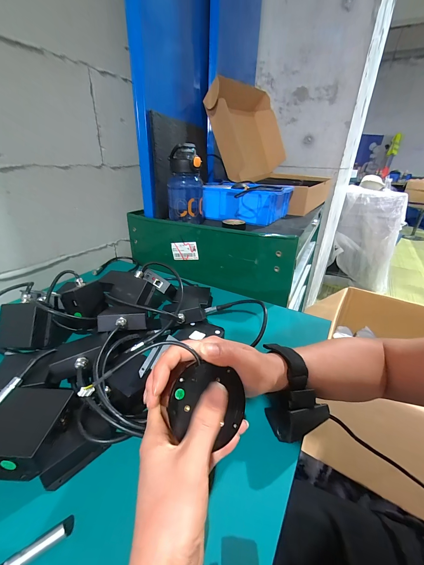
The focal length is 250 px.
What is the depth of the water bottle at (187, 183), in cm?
61.0
